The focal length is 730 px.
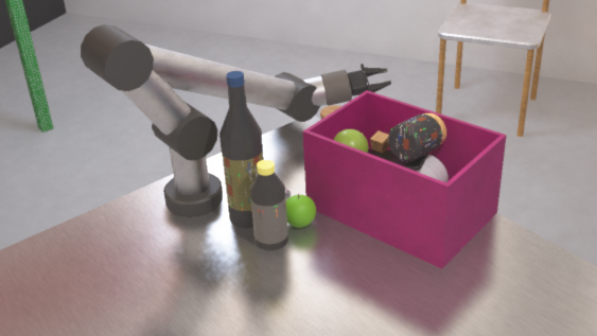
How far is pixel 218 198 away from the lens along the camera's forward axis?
1431mm

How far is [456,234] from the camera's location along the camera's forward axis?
4.139ft

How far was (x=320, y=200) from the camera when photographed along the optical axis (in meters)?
1.391

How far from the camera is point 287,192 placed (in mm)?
1435

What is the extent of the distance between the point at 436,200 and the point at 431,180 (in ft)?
0.120

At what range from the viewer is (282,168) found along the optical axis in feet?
5.080

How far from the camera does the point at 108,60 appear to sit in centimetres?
116.1

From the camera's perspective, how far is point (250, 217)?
1.366 meters

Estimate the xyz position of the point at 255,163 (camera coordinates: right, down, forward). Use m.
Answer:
(-0.078, -0.008, 1.311)

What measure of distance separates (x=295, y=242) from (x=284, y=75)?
1.584 ft

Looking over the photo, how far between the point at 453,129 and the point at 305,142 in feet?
0.897

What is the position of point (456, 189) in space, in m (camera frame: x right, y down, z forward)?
(0.257, 0.034, 1.198)

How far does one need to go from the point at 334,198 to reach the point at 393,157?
0.135 metres

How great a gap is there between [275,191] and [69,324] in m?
0.399

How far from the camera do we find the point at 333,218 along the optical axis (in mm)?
1390

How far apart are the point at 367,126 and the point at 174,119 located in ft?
1.339

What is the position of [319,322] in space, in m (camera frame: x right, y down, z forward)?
(0.033, 0.244, 1.167)

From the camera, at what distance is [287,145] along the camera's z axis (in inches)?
63.92
